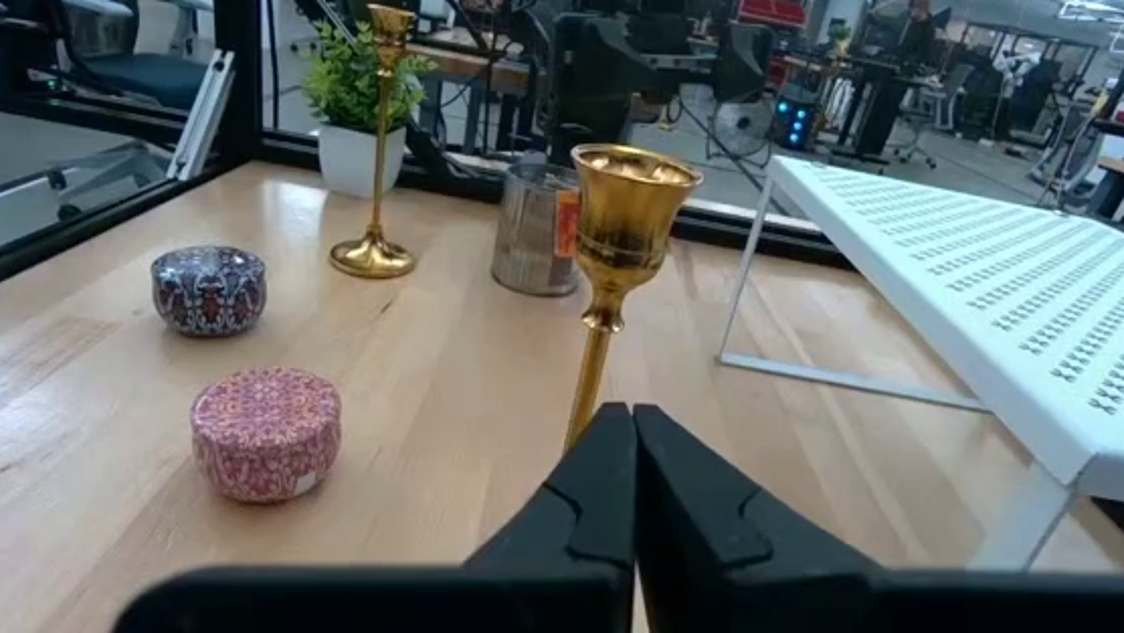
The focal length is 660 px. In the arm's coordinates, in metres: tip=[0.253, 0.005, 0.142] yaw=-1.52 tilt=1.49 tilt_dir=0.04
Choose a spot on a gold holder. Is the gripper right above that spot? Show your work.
Gold holder: pixel (366, 257)
Where the gripper would land: below the picture
Error right in the picture ≈ -0.154 m
Error up in the picture ≈ 0.397 m
Picture right, in the arm's axes = (cos(yaw), sin(yaw)) = (cos(-1.52), sin(-1.52)) = (0.051, -0.999)
Picture up, in the arm's axes = (-sin(yaw), cos(yaw)) = (0.999, 0.051)
Move = error right × picture right + error up × picture up = -0.154 × (0.051, -0.999) + 0.397 × (0.999, 0.051) = (0.389, 0.174) m
New position = tip + move = (0.253, 0.005) + (0.389, 0.174) = (0.642, 0.179) m
Distance to move = √(0.389² + 0.174²) = 0.426 m
Lined up (within 0.02 m)? 0.426 ≥ 0.02, so no
